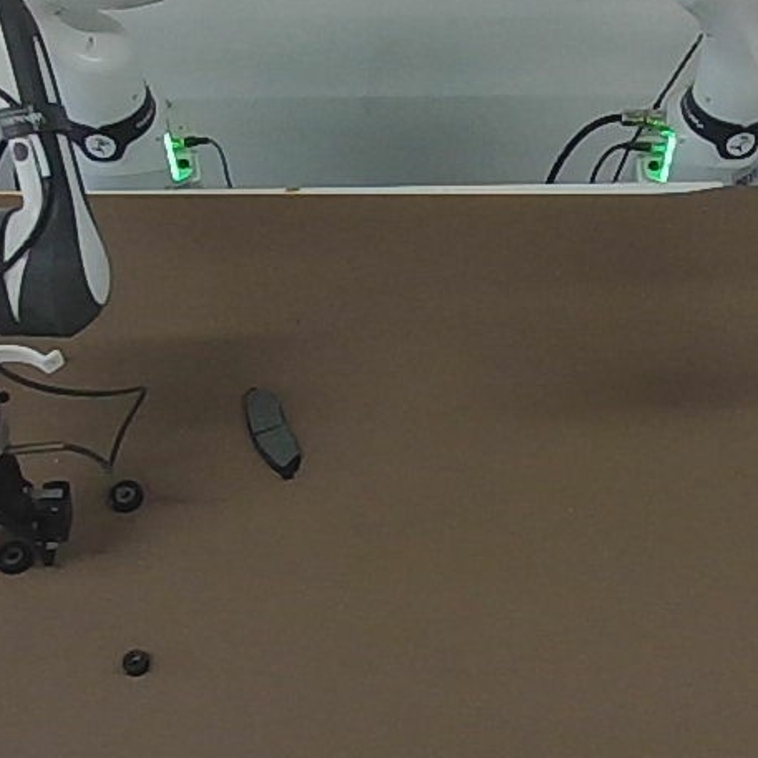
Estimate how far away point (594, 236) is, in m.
1.215
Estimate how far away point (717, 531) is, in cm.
98.4
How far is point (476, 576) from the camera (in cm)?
94.8
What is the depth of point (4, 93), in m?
0.745
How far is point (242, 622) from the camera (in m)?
0.919
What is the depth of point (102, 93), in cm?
122.3
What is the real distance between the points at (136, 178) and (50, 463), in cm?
47.2
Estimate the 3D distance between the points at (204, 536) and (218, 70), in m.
1.138
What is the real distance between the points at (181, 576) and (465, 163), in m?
1.299
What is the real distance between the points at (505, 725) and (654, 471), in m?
0.300
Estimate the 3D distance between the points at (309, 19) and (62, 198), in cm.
111.4
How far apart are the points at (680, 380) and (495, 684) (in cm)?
39.4
